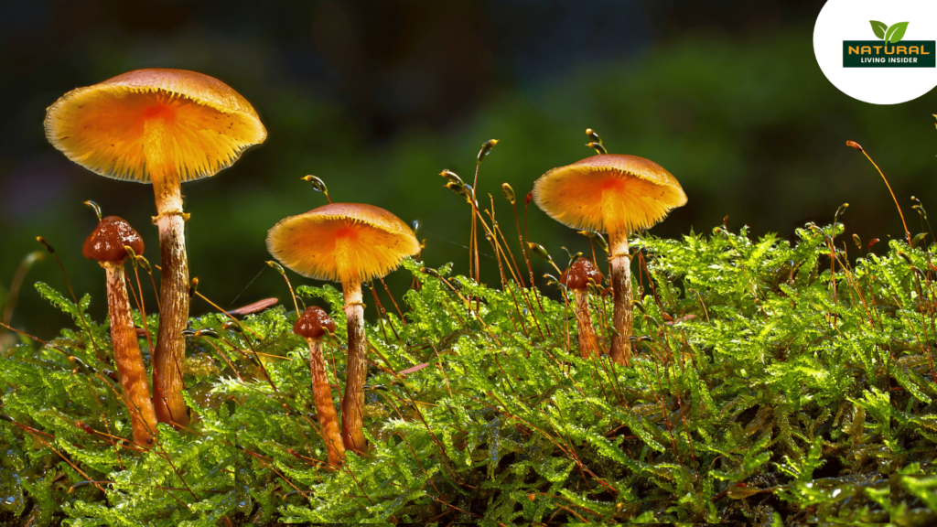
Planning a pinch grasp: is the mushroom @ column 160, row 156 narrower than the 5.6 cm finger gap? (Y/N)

Y

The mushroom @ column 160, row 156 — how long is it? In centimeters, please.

About 4.9 cm

